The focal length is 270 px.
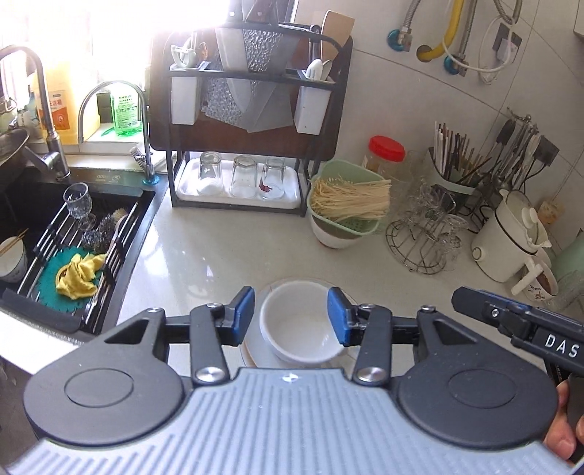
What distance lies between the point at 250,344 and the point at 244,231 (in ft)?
0.785

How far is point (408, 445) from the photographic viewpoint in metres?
0.036

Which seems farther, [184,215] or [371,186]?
[184,215]

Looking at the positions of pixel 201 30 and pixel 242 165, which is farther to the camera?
pixel 242 165

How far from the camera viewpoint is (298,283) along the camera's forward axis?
41.9cm

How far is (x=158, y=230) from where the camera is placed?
50.0 centimetres

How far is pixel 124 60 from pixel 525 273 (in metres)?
1.308

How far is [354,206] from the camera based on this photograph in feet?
1.576

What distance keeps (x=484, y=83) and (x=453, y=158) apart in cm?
24.4

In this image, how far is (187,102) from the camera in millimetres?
403

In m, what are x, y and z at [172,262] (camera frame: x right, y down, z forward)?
(-0.215, 0.059, 0.455)

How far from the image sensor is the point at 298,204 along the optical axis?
60.4 cm

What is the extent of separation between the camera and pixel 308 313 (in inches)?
16.96

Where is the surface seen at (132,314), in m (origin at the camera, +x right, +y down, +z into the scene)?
(-0.256, 0.135, 0.369)

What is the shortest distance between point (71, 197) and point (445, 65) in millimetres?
949

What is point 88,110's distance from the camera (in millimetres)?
569

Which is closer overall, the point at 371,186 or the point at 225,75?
the point at 225,75
